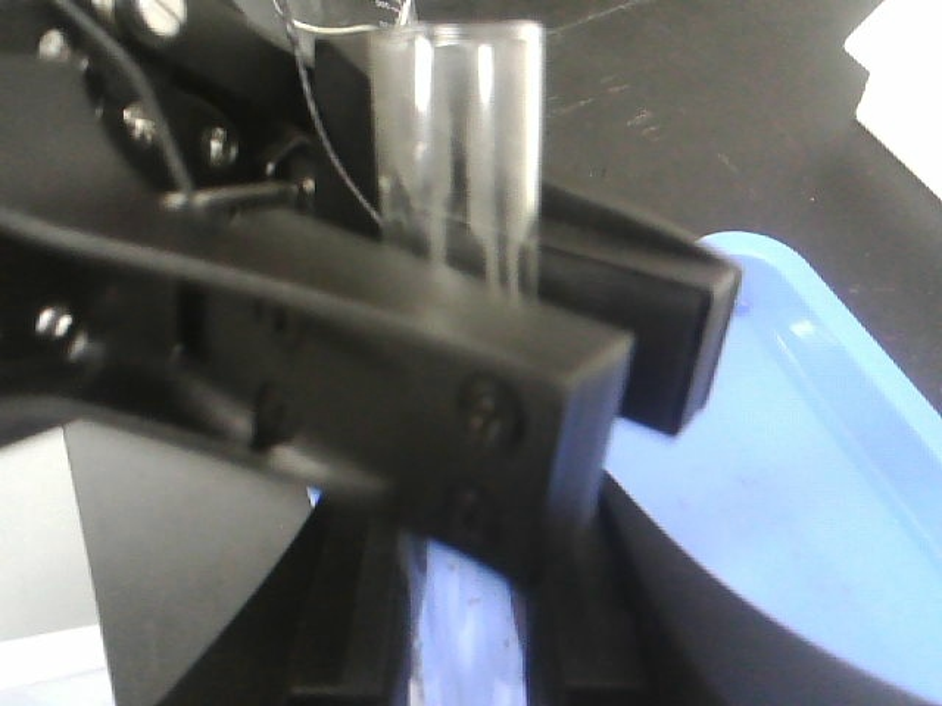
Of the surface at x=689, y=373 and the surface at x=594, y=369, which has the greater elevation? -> Of the surface at x=689, y=373 and the surface at x=594, y=369, the surface at x=594, y=369 is higher.
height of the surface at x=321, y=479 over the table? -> The surface at x=321, y=479 is 0.264 m above the table.
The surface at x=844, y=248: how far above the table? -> Measured up from the table, the surface at x=844, y=248 is at 0.000 m.
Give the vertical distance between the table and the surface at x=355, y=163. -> The surface at x=355, y=163 is 0.244 m above the table.
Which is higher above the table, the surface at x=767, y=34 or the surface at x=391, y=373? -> Of the surface at x=767, y=34 and the surface at x=391, y=373, the surface at x=391, y=373 is higher.
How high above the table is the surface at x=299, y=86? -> Relative to the table, the height of the surface at x=299, y=86 is 0.251 m.
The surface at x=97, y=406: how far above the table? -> Measured up from the table, the surface at x=97, y=406 is at 0.266 m.
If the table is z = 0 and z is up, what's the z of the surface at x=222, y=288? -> Relative to the table, the height of the surface at x=222, y=288 is 0.279 m.
